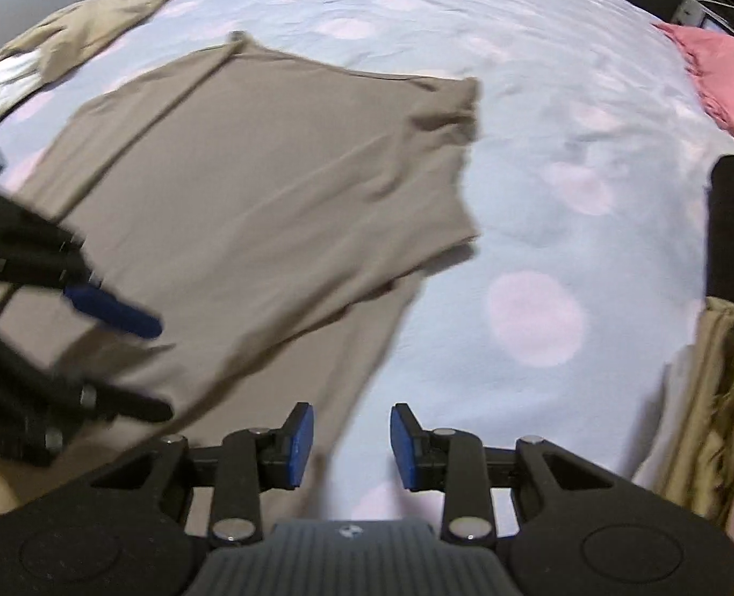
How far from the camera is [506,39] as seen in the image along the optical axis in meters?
0.466

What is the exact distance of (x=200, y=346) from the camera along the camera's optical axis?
0.222 metres

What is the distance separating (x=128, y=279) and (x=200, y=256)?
56 millimetres

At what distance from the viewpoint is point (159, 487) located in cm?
6.5

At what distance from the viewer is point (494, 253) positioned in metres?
0.267

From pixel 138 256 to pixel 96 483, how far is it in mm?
230

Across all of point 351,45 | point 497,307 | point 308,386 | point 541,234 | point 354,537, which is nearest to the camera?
point 354,537

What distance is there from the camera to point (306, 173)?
0.957 feet

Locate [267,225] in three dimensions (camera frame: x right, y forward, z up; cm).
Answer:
(-6.8, 26.6, 5.0)

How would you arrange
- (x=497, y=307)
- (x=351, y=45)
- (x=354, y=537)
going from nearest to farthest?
1. (x=354, y=537)
2. (x=497, y=307)
3. (x=351, y=45)

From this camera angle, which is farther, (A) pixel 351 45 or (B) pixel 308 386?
(A) pixel 351 45

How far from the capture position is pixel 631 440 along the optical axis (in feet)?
0.669

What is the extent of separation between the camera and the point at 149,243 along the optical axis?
0.259 metres

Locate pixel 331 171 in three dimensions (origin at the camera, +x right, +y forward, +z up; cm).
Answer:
(-2.6, 29.1, 9.6)

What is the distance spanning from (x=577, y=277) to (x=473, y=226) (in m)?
0.087

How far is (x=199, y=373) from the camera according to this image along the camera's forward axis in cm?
21.4

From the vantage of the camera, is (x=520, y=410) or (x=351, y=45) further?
(x=351, y=45)

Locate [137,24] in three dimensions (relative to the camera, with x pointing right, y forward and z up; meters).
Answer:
(-0.385, 0.484, 0.476)

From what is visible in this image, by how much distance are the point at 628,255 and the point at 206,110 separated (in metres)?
0.400

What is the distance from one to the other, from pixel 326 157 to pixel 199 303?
5.89 inches

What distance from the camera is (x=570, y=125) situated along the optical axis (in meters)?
0.360

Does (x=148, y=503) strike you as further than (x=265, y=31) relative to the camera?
No
